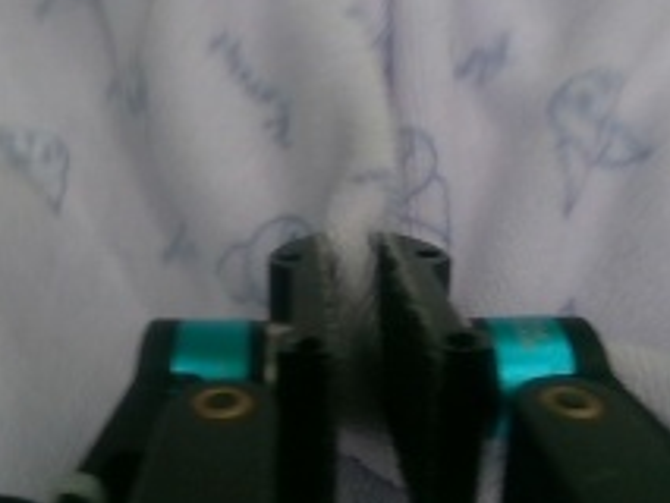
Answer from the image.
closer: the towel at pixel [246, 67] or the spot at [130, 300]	the spot at [130, 300]
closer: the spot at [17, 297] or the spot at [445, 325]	the spot at [445, 325]
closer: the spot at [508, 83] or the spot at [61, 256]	the spot at [61, 256]
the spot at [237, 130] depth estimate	5.6 inches
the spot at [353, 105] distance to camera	5.1 inches
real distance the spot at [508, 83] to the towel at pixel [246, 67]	2.3 inches
